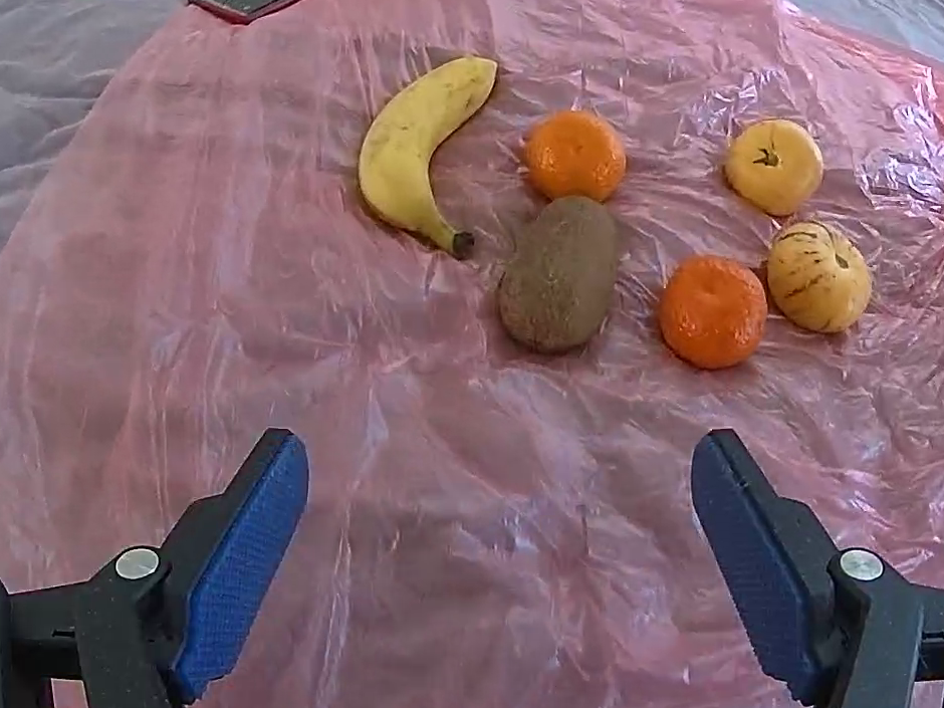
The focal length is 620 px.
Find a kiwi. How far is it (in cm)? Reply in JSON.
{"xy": [554, 292], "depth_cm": 23.0}
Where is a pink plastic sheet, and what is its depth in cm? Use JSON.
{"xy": [499, 683], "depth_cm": 14.7}
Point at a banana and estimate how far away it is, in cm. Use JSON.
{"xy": [438, 102], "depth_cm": 28.5}
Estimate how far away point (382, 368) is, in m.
0.211
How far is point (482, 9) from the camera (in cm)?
35.2
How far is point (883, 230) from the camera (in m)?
0.305
